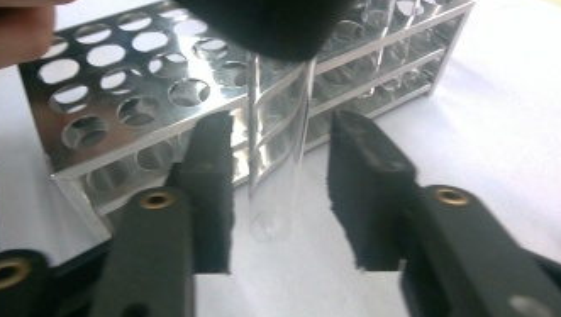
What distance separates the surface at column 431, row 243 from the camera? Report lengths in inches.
About 2.6 inches.
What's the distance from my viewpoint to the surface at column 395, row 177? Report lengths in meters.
Roughly 0.074 meters.
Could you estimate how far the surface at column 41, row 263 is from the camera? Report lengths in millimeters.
Roughly 59 millimeters from the viewpoint.
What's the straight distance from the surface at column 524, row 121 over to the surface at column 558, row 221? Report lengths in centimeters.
Roughly 8.0 centimeters.
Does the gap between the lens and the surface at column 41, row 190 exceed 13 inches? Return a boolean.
false
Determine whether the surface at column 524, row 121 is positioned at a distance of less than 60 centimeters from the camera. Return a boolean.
true
